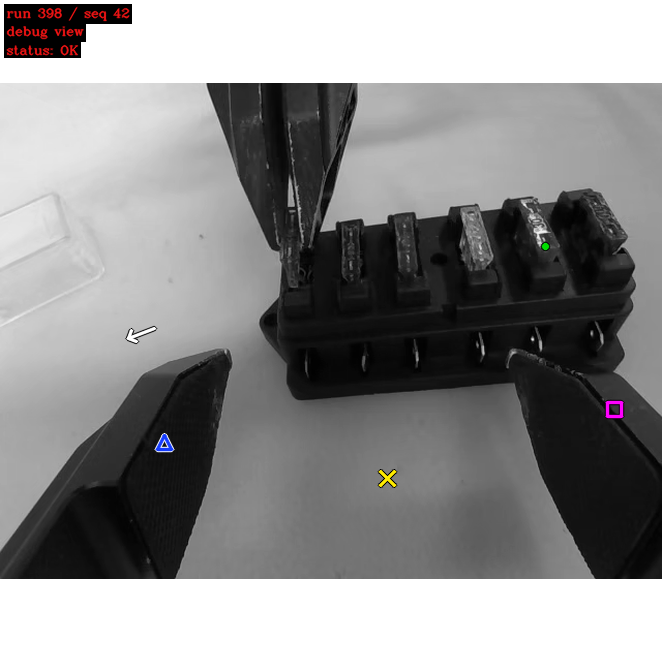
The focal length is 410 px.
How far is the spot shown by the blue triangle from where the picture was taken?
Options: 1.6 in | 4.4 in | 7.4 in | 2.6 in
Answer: 2.6 in
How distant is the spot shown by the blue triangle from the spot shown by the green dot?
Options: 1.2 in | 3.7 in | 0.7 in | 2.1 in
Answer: 3.7 in
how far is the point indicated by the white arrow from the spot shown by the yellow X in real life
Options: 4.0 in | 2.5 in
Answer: 4.0 in
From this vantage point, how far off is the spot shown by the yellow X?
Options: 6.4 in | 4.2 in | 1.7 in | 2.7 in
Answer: 4.2 in
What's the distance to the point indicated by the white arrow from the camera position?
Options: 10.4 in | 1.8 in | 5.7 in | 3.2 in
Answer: 5.7 in
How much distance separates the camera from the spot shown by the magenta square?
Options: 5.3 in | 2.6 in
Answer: 2.6 in
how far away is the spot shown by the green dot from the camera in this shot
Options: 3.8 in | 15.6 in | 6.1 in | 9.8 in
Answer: 3.8 in
